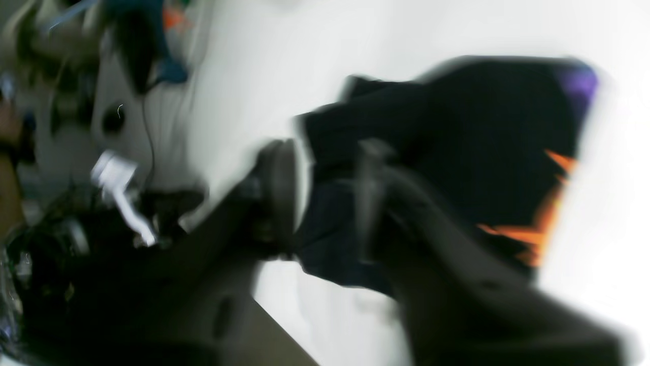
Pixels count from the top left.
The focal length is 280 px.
Depth reading at point <386, 61> in centimeters? -> 28.9
What's the 3D distance point <357, 31> to point <225, 15> in centimeters? -> 30.2
Taking depth into account, what's the distance between point <291, 114> and point <493, 51> in centimeters? -> 24.0
Is it the case that point <225, 15> lies farther from the camera than point <357, 31>? Reply YES or NO. -> YES.
what is distance of point <291, 114> to the camera
Give it in centimeters. -> 38.1
